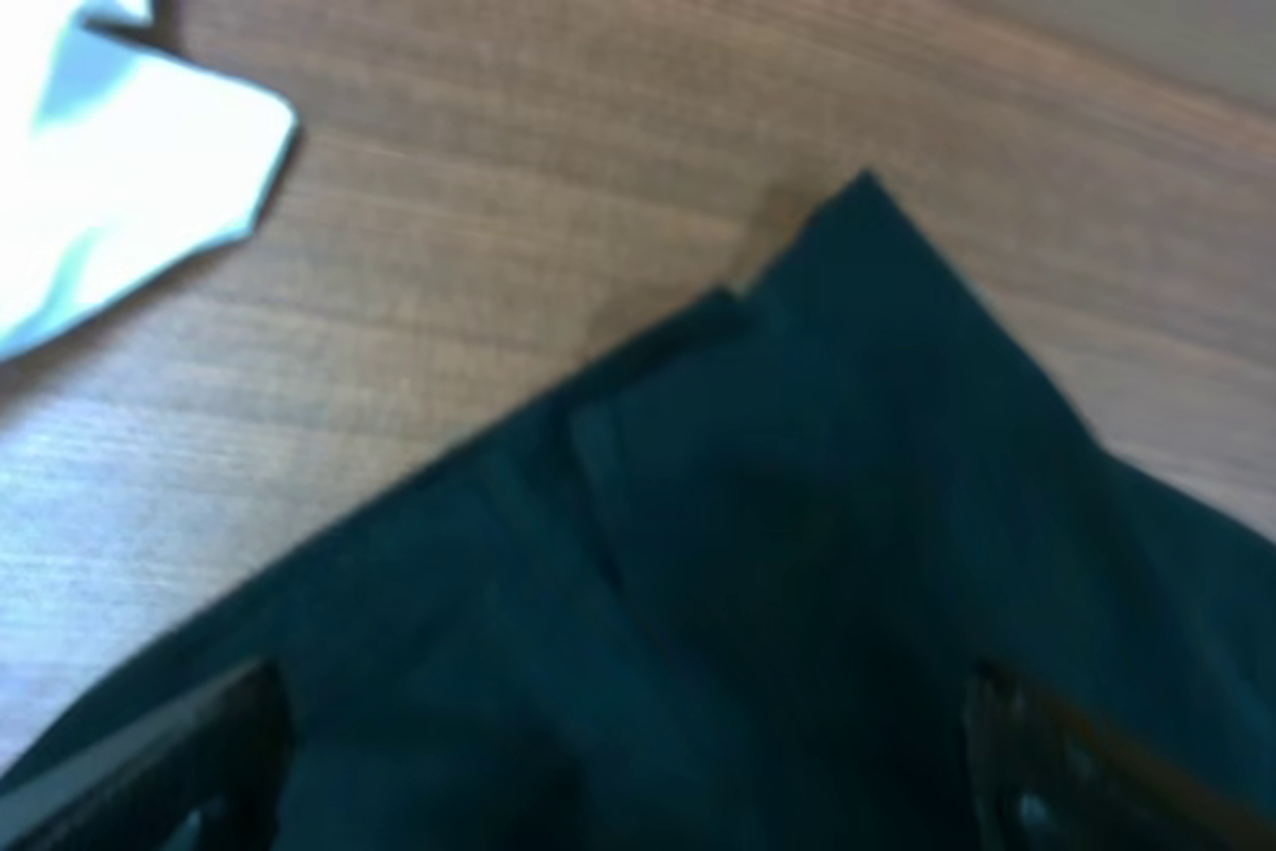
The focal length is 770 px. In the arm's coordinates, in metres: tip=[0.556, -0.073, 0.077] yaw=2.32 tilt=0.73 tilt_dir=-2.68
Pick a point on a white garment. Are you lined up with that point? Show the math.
White garment: pixel (76, 154)
Going straight down, the gripper lands at: (534, 659)
Error right in the image ≈ -0.106 m
Error up in the image ≈ 0.107 m
Image right, in the arm's axes = (cos(yaw), sin(yaw)) = (cos(2.32), sin(2.32)) = (-0.681, 0.732)
Image up, in the arm's axes = (-sin(yaw), cos(yaw)) = (-0.732, -0.681)
Move = error right * image right + error up * image up = -0.106 * (-0.681, 0.732) + 0.107 * (-0.732, -0.681) = (-0.006, -0.150) m
Goal = tip + move = (0.556, -0.073) + (-0.006, -0.150) = (0.550, -0.223) m
Distance to move = sqrt((-0.006)^2 + (-0.150)^2) = 0.150 m
Lined up (within 0.02 m)? 0.150 >= 0.02, so no
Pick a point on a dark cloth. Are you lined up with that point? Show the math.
Dark cloth: pixel (627, 641)
Going straight down, the gripper lands at: (534, 659)
Error right in the image ≈ 0.023 m
Error up in the image ≈ 0.004 m
Image right, in the arm's axes = (cos(yaw), sin(yaw)) = (cos(2.32), sin(2.32)) = (-0.681, 0.732)
Image up, in the arm's axes = (-sin(yaw), cos(yaw)) = (-0.732, -0.681)
Move = error right * image right + error up * image up = 0.023 * (-0.681, 0.732) + 0.004 * (-0.732, -0.681) = (-0.019, 0.014) m
Goal = tip + move = (0.556, -0.073) + (-0.019, 0.014) = (0.537, -0.059) m
Distance to move = sqrt((-0.019)^2 + 0.014^2) = 0.024 m
Lined up (within 0.02 m)? 0.024 >= 0.02, so no
